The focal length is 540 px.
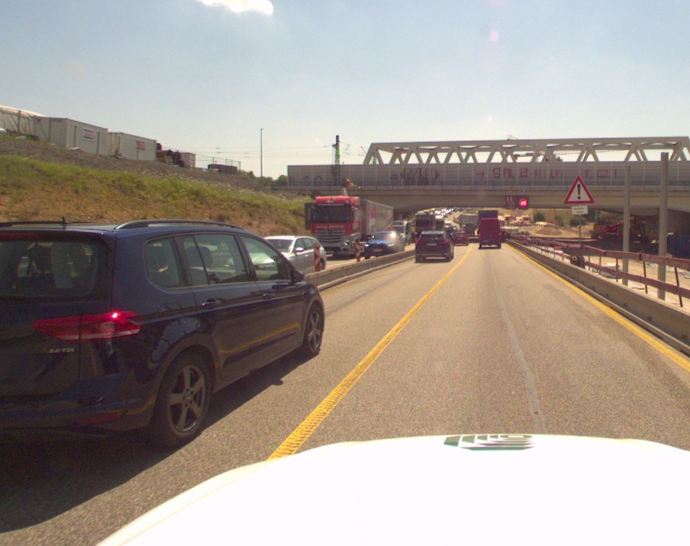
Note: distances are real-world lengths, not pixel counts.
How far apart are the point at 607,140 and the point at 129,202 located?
63281 millimetres

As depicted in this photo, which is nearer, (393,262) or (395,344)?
(395,344)

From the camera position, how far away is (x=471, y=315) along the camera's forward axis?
978cm

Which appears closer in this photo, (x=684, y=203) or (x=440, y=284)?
(x=440, y=284)

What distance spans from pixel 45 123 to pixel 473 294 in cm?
4536

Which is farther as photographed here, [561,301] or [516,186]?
[516,186]

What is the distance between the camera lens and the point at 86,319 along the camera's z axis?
11.9 feet

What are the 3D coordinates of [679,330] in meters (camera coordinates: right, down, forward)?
(4.38, 0.79, 6.35)

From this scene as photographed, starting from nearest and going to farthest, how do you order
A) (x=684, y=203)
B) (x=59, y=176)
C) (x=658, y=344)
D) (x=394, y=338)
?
(x=658, y=344)
(x=394, y=338)
(x=59, y=176)
(x=684, y=203)

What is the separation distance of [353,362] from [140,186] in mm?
32485

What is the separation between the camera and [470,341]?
7495 mm

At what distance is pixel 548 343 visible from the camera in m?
6.97

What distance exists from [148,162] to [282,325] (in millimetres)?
55594

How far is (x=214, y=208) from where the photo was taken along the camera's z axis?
42.5 meters

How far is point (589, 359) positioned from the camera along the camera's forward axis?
19.6ft

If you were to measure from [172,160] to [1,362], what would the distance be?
6673 centimetres

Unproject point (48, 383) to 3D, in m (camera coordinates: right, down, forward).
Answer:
(-1.46, 0.55, 3.34)

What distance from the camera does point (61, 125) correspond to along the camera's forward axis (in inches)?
1909

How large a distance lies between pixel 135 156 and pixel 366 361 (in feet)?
189

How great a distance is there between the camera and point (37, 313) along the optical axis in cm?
334

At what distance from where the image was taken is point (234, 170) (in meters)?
75.4

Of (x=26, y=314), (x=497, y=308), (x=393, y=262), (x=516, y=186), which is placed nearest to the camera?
(x=26, y=314)

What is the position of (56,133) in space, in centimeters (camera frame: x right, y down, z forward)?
(-2150, -1097, 4855)
